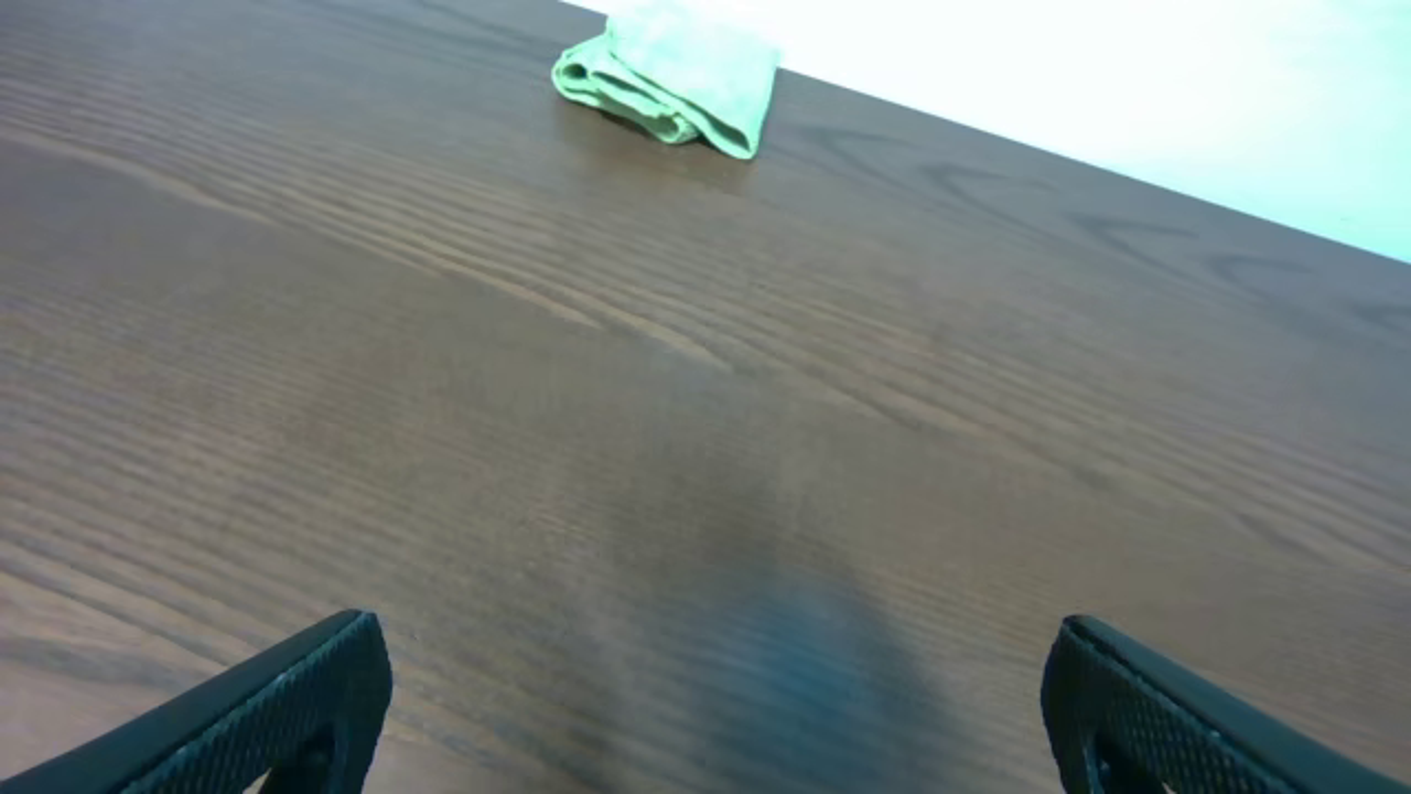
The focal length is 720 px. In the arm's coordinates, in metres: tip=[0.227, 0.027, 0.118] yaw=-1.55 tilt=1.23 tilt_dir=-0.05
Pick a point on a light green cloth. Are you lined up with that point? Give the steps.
Light green cloth: at (673, 69)
Where the gripper would land if lowered straight down: below the picture
Error right in the picture ~ -0.007 m
Error up in the picture ~ 0.407 m
Picture right, in the arm's axes = (cos(yaw), sin(yaw)) = (cos(-1.55), sin(-1.55)) = (0.021, -1.000)
Picture up, in the arm's axes = (-sin(yaw), cos(yaw)) = (1.000, 0.021)
Move = error right * picture right + error up * picture up = -0.007 * (0.021, -1.000) + 0.407 * (1.000, 0.021) = (0.407, 0.016) m
New position = tip + move = (0.227, 0.027) + (0.407, 0.016) = (0.634, 0.043) m
Distance to move = sqrt(0.407**2 + 0.016**2) = 0.407 m
Lined up (within 0.02 m)? 0.407 >= 0.02, so no
